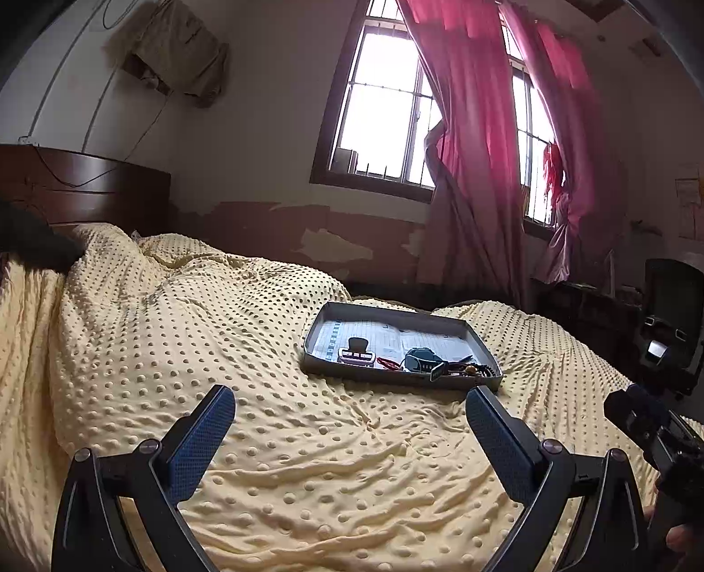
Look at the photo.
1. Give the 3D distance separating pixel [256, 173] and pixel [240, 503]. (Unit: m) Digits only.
1.51
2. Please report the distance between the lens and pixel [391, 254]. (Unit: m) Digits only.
1.42
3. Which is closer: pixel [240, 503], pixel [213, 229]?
pixel [240, 503]
